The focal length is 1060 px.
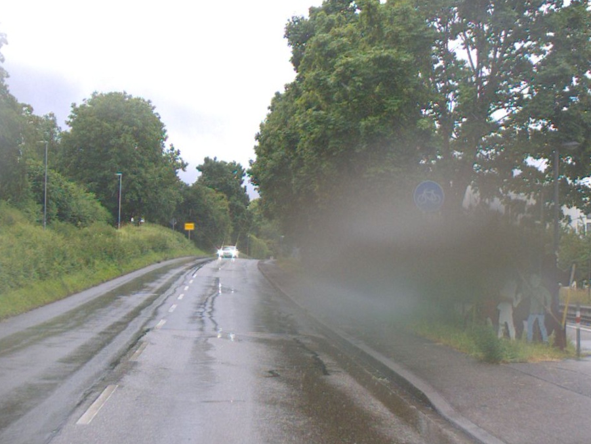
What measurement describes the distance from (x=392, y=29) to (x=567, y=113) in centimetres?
440

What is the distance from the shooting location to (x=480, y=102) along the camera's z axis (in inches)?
1060

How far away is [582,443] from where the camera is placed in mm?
8795

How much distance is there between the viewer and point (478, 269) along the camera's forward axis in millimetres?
20808

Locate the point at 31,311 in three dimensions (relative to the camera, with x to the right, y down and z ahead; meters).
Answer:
(-6.52, 2.11, 25.78)

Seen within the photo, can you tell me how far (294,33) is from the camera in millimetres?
46487

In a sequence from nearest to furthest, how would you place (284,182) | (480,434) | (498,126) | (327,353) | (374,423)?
(480,434) < (374,423) < (327,353) < (498,126) < (284,182)

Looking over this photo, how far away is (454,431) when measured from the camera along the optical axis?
32.1 ft

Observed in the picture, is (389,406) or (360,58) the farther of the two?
(360,58)

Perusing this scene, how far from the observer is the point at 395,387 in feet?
42.9

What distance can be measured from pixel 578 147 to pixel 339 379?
1362 cm

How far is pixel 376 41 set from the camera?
2631 centimetres

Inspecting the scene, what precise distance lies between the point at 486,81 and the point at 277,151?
27.0 m

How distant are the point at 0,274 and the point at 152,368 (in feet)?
48.8

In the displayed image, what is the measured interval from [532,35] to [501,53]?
8.90 ft

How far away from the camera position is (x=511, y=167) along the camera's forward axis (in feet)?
86.6

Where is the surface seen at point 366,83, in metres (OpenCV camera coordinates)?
(1.61, -3.01, 24.35)

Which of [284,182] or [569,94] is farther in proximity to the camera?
[284,182]

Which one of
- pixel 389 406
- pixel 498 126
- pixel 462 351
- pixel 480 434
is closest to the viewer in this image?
pixel 480 434

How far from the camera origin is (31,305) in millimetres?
26378

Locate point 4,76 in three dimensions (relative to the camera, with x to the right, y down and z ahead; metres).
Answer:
(-15.19, -7.23, 55.00)

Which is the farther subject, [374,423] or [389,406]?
[389,406]

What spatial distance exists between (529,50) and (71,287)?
15.5m
